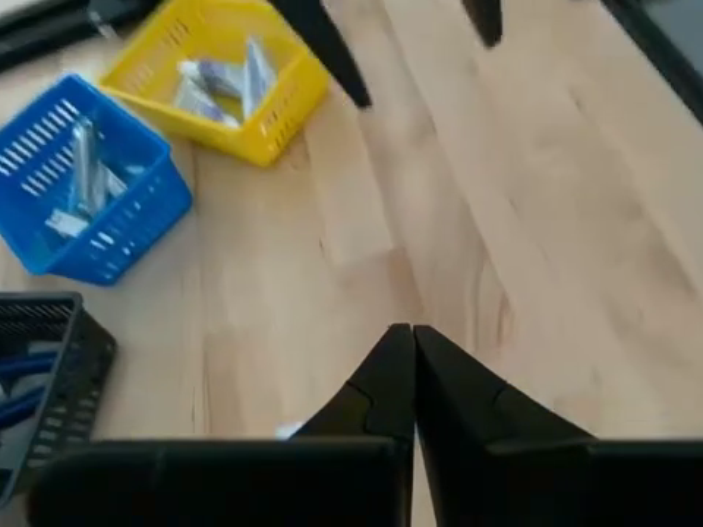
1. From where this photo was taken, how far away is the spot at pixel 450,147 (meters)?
It's roughly 0.323 meters from the lens.
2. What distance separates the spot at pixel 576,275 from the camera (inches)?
About 10.3 inches.
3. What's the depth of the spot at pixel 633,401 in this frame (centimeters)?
I'd estimate 22.5 centimeters.
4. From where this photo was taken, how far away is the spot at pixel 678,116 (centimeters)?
The spot at pixel 678,116 sits about 28.9 centimeters away.
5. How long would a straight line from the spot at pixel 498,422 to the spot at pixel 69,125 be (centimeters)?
Around 43.2 centimeters.
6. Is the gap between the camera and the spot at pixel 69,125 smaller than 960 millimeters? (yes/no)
yes
